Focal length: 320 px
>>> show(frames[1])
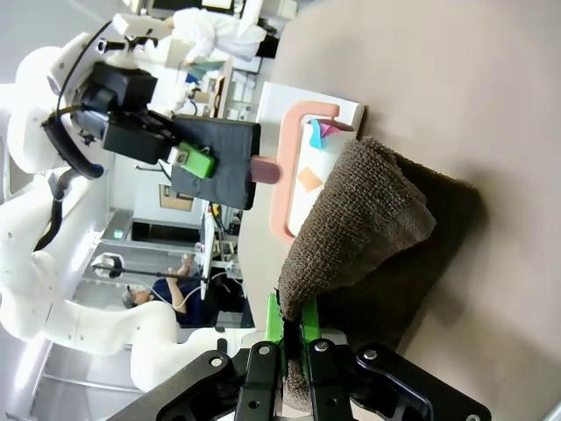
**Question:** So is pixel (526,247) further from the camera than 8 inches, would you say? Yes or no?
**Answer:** no

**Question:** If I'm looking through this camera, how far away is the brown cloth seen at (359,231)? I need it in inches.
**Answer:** The depth is 5.2 inches.

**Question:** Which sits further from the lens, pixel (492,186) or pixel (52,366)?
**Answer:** The more distant is pixel (52,366).

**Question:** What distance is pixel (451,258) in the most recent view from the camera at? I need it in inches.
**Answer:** Approximately 7.0 inches.

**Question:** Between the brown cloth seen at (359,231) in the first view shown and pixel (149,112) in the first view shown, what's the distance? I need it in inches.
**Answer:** My estimate is 11.7 inches.

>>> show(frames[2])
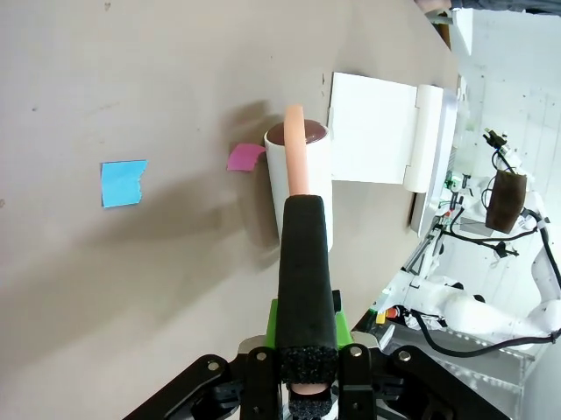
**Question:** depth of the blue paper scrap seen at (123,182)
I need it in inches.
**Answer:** Close to 5.7 inches.

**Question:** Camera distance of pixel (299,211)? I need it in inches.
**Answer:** Close to 6.2 inches.

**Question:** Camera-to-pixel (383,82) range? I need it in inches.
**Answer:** Around 10.7 inches.

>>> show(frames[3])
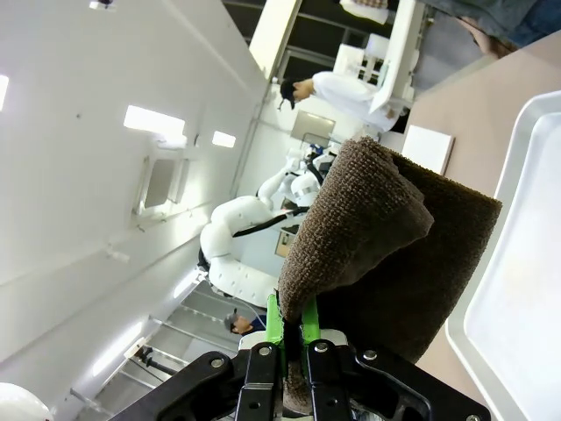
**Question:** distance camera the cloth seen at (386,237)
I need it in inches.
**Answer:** Somewhere near 4.6 inches.

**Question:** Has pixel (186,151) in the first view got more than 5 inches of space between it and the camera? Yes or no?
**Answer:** yes

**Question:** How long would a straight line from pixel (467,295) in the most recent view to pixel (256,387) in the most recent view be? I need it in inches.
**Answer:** Estimated: 16.5 inches.

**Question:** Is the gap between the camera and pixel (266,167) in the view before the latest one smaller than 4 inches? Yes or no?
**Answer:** no

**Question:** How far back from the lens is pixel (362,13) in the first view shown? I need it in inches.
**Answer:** Close to 12.3 inches.

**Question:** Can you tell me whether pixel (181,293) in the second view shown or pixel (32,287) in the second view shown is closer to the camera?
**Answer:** Pixel (32,287) in the second view shown is closer to the camera.

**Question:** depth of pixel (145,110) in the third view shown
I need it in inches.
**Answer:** Close to 97.7 inches.

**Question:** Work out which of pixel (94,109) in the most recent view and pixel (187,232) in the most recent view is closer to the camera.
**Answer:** Pixel (94,109) in the most recent view, I think.

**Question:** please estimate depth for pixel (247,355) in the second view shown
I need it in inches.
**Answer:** Roughly 3.9 inches.

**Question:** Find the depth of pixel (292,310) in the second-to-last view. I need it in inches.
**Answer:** It's roughly 4.3 inches from the lens.

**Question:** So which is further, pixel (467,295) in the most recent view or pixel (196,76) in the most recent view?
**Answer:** Pixel (196,76) in the most recent view lies farther out.

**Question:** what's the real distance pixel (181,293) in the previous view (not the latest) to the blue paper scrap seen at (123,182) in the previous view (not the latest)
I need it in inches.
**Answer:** Approximately 3.4 inches.

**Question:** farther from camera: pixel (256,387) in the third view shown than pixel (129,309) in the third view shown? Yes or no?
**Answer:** no

